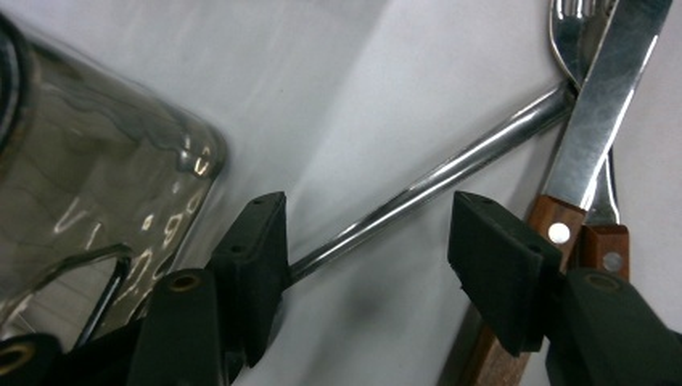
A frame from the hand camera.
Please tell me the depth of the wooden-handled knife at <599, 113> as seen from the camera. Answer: 10.3 cm
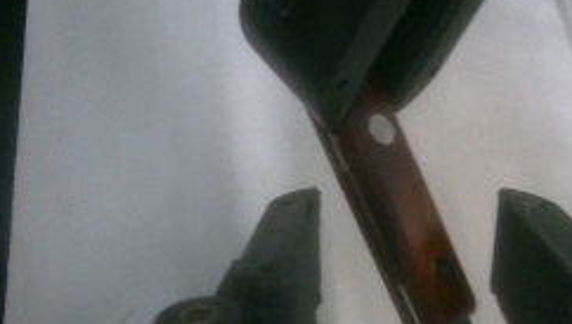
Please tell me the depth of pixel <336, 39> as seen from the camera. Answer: 7.4 cm
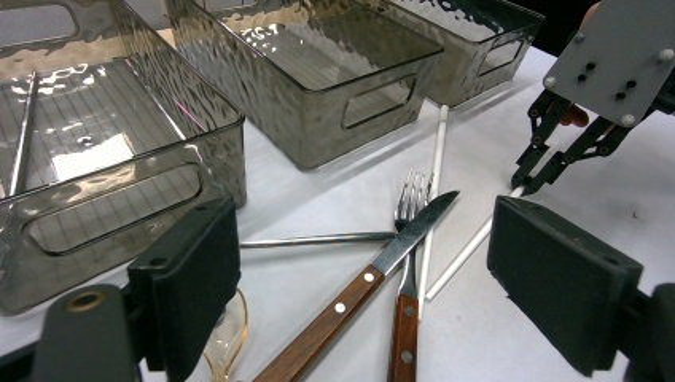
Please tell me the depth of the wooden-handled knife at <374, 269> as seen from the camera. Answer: 22.1 cm
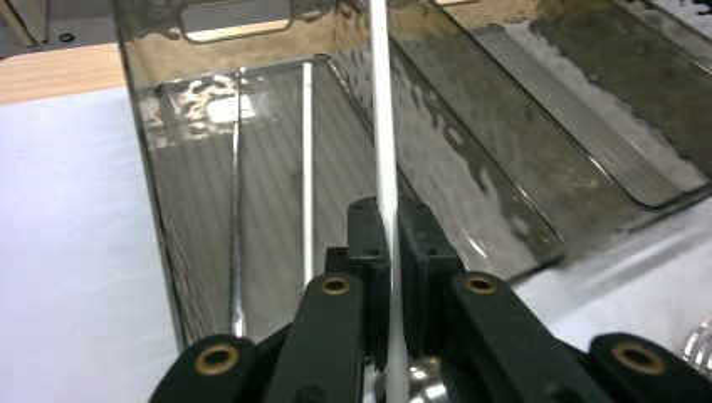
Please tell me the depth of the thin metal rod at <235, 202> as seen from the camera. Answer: 23.5 cm
